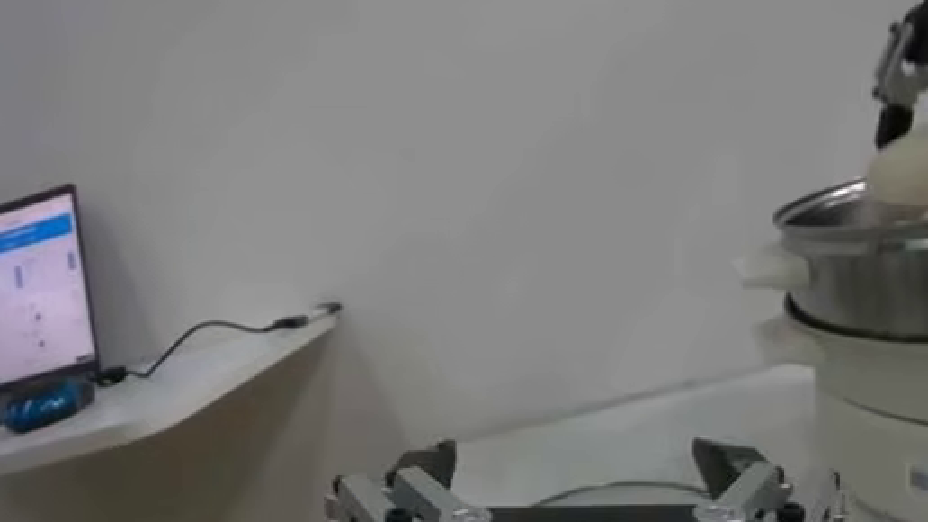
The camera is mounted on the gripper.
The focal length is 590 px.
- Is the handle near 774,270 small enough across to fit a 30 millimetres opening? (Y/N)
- N
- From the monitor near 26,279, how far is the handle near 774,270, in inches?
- Roughly 35 inches.
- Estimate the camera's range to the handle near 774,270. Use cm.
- 43 centimetres, roughly.
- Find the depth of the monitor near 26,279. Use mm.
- The camera is 746 millimetres from the monitor near 26,279.
